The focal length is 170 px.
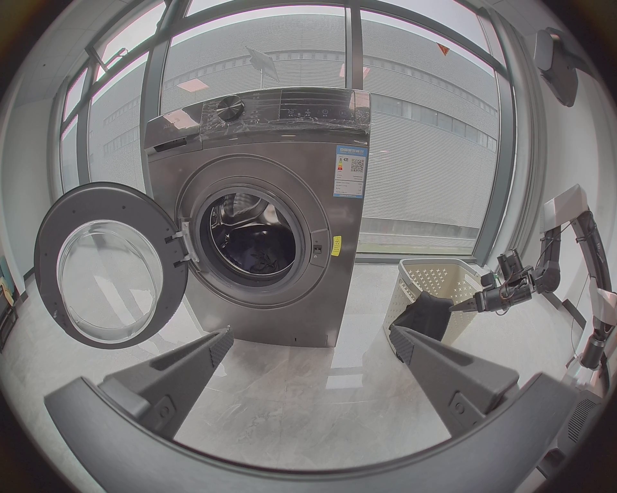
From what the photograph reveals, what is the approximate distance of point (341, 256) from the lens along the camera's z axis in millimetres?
423

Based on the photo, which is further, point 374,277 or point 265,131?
point 374,277

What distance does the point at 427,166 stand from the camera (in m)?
0.985

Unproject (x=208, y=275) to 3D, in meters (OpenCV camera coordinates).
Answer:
(-0.327, 0.098, 0.493)

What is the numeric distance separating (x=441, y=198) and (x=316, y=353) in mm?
1400

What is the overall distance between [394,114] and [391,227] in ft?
2.692

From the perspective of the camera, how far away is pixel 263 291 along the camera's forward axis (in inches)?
19.42

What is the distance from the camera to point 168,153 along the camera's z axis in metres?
0.318

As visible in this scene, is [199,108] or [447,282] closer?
[199,108]

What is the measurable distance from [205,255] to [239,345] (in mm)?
431

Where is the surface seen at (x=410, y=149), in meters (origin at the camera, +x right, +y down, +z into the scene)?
(0.704, -0.672, 0.942)

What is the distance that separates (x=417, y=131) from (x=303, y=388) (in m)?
1.561

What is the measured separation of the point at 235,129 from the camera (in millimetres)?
295

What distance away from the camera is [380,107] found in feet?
2.711

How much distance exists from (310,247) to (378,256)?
1002 millimetres

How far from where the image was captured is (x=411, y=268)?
62.7 cm

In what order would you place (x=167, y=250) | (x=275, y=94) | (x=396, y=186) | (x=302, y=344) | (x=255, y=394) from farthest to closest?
(x=396, y=186) → (x=302, y=344) → (x=255, y=394) → (x=167, y=250) → (x=275, y=94)

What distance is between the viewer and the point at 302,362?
571 millimetres

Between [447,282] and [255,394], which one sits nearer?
[255,394]

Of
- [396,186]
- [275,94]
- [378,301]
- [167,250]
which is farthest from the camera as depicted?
[396,186]

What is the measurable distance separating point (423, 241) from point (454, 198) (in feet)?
1.492

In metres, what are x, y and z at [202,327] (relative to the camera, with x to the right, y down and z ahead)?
(-0.471, 0.362, 0.621)

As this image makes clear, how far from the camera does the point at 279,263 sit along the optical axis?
60.6cm
